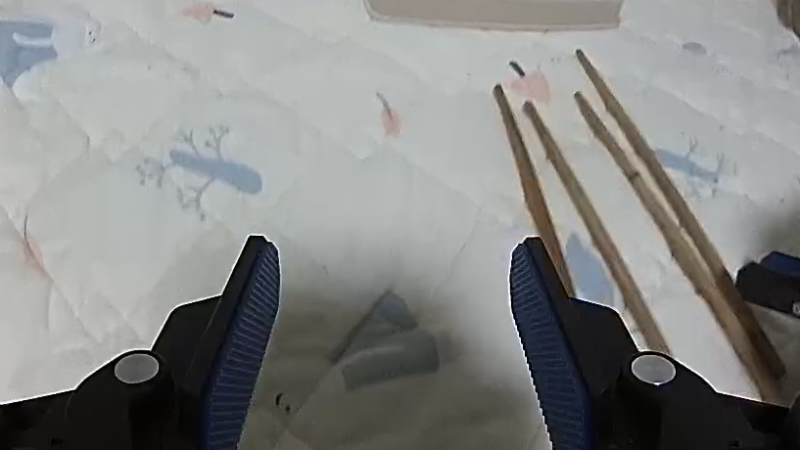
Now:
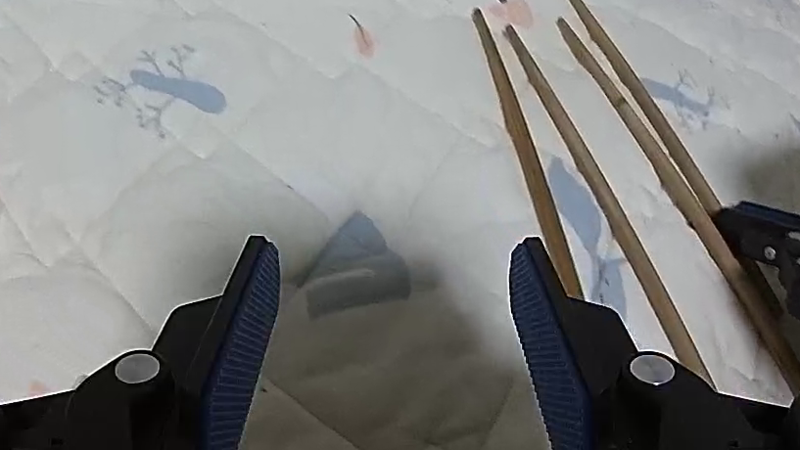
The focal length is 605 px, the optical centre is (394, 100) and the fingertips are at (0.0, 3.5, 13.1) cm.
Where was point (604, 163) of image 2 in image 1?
[617, 236]
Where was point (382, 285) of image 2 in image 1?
[412, 360]
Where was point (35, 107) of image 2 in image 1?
[78, 185]
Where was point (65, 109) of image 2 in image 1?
[107, 188]
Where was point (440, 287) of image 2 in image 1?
[465, 357]
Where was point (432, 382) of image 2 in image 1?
[458, 448]
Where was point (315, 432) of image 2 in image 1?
out of view
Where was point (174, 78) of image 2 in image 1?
[212, 159]
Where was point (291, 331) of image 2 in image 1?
[329, 402]
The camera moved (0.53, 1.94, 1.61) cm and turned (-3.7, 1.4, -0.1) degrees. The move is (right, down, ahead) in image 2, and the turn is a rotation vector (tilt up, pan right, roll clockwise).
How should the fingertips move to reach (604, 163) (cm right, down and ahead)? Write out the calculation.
In image 1: (617, 236)
Lens distortion: too large to triangulate
Estimated depth ≈ 26.0 cm
Right of the camera ≈ 9.5 cm
Down from the camera ≈ 2.9 cm
Offset = (right, down, depth) - fingertips = (9.5, 2.9, 26.0) - (0.0, 3.5, 13.1) = (9.5, -0.6, 12.9) cm
If I closed now, would that point be between the fingertips? no
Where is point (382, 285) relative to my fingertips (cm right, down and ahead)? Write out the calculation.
In image 1: (412, 360)
Lens distortion: too large to triangulate
Estimated depth ≈ 20.2 cm
Right of the camera ≈ -0.4 cm
Down from the camera ≈ 6.4 cm
Offset = (right, down, depth) - fingertips = (-0.4, 6.4, 20.2) - (0.0, 3.5, 13.1) = (-0.4, 2.9, 7.1) cm
If I closed now, would that point be between the fingertips? no
